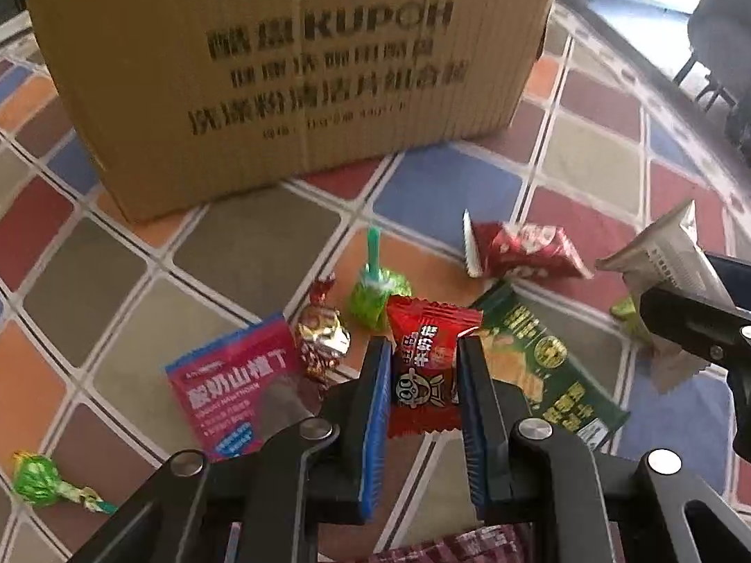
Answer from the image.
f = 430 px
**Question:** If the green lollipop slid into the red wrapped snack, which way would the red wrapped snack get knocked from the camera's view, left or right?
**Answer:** right

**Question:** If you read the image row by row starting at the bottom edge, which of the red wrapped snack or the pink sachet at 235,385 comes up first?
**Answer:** the pink sachet

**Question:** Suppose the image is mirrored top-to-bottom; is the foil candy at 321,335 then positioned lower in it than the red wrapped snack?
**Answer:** no

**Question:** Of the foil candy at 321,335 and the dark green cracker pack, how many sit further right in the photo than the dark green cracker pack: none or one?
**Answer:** none

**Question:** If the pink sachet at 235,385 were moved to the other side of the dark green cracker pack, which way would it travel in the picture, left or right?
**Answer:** right

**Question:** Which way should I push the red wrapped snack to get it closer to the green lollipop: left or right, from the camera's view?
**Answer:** left

